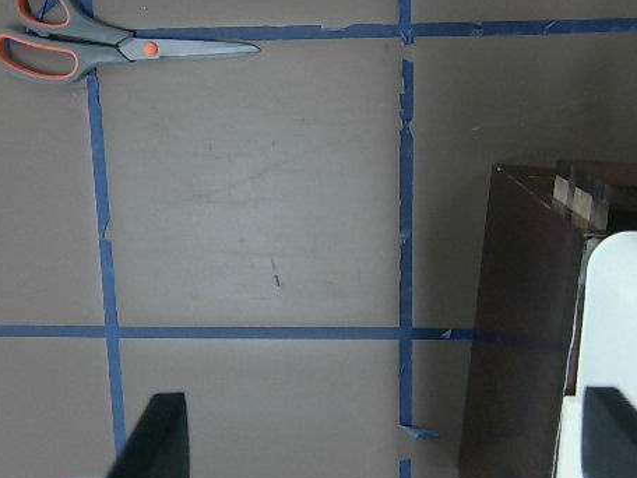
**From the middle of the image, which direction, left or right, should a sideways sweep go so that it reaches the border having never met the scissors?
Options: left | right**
right

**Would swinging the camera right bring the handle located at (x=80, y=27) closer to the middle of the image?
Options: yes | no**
no

